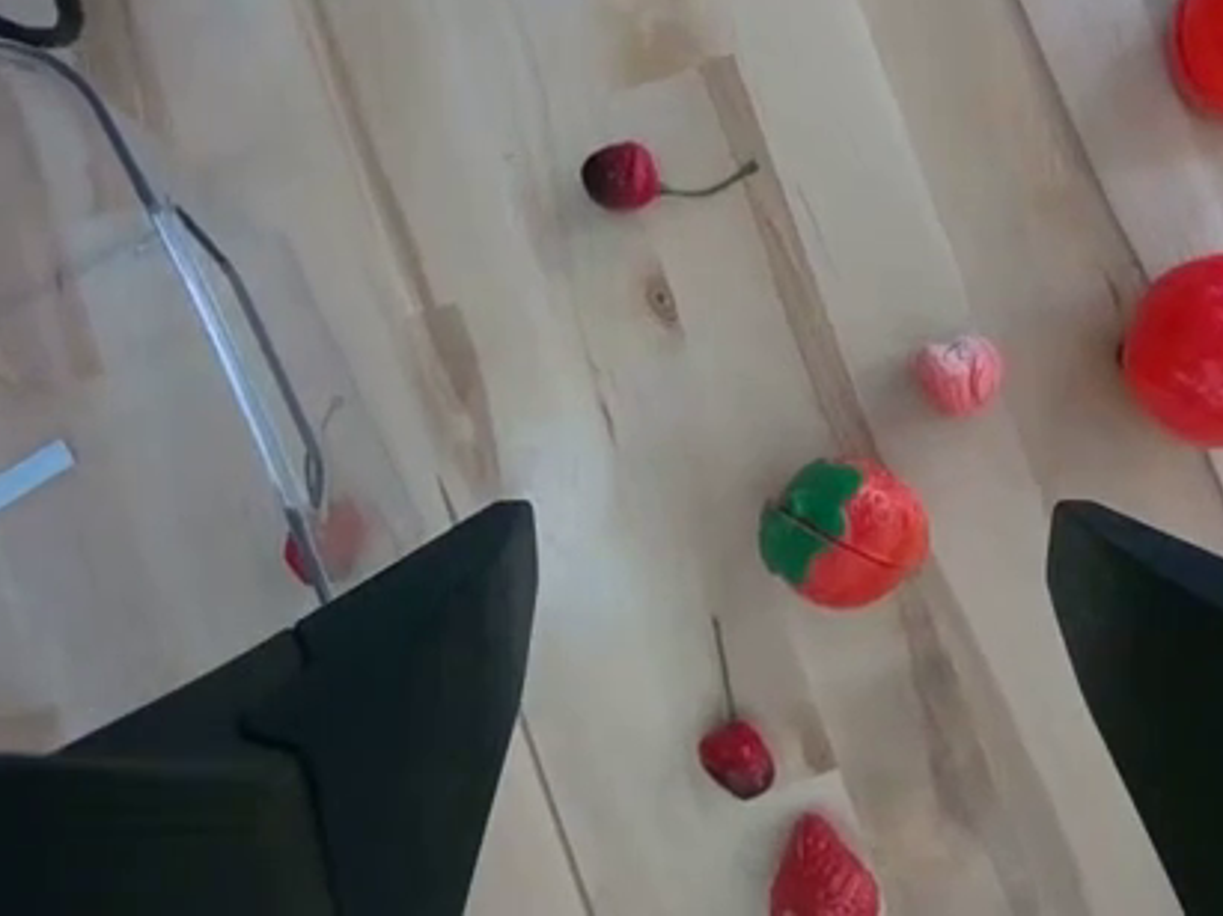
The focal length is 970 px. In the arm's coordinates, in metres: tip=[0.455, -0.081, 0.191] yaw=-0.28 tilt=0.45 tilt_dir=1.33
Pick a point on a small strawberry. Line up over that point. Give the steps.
Small strawberry: pixel (849, 530)
Going straight down, the gripper lands at: (773, 496)
Gap right in the image ≈ 0.020 m
Gap up in the image ≈ -0.009 m
Image right, in the arm's axes = (cos(yaw), sin(yaw)) = (cos(-0.28), sin(-0.28)) = (0.961, -0.276)
Image up, in the arm's axes = (-sin(yaw), cos(yaw)) = (0.276, 0.961)
Move = gap right × image right + gap up × image up = 0.020 × (0.961, -0.276) + (-0.009) × (0.276, 0.961) = (0.017, -0.014) m
Goal = tip + move = (0.455, -0.081) + (0.017, -0.014) = (0.472, -0.095) m
Distance to move = √(0.017² + (-0.014)²) = 0.022 m
Already lined up (within 0.02 m)? 0.022 ≥ 0.02, so no
